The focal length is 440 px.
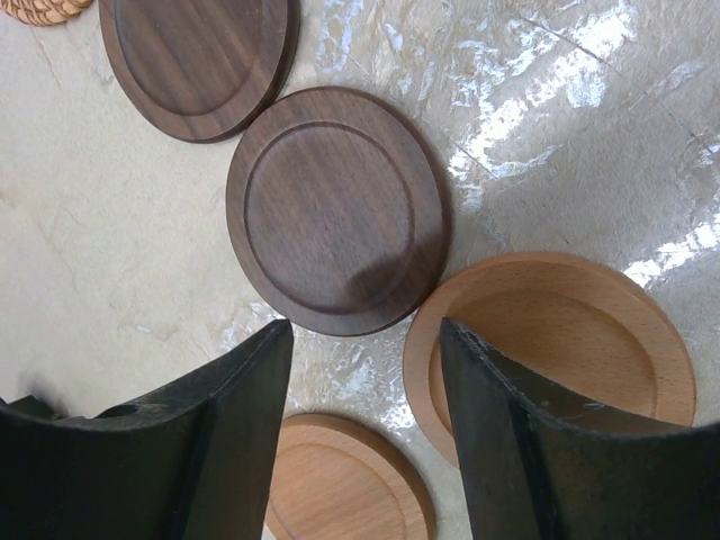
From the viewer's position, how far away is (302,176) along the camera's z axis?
159mm

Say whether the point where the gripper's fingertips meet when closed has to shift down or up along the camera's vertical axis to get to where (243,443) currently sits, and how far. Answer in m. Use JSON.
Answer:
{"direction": "down", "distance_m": 0.018}

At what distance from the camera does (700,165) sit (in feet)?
0.384

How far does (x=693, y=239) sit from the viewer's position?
122mm

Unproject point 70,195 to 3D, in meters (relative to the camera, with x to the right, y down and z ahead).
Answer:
(-0.152, -0.042, 0.223)

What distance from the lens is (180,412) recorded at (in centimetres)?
7.1

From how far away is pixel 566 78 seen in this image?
0.124m

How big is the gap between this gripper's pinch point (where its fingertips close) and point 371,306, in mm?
14

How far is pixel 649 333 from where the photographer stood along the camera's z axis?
126mm

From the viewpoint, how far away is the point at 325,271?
165 mm

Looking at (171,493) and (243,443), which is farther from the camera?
(243,443)

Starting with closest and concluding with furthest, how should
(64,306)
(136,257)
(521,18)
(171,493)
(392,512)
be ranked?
(171,493), (521,18), (392,512), (136,257), (64,306)

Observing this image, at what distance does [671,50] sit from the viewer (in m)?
0.113

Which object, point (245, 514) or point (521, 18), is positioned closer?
point (245, 514)

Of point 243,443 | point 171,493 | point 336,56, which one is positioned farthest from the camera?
point 336,56

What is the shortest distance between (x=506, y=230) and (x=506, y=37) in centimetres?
5.6

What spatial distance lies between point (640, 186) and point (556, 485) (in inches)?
3.85

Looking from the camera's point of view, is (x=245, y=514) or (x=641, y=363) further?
(x=641, y=363)

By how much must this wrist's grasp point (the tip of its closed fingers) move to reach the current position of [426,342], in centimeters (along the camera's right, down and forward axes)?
(2.2, 0.5, 0.6)

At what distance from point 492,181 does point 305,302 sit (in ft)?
0.269

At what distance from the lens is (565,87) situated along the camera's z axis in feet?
0.409

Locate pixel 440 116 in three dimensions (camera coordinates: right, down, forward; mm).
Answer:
(23, -51, 140)

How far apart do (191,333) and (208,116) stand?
0.336ft

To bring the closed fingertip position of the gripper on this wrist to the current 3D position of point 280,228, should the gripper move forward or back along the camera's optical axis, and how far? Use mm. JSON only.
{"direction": "forward", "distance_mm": 19}

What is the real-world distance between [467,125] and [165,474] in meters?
0.123

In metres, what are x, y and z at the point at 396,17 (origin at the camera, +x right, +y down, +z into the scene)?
(0.009, -0.081, 0.138)

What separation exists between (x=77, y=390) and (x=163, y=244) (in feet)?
0.442
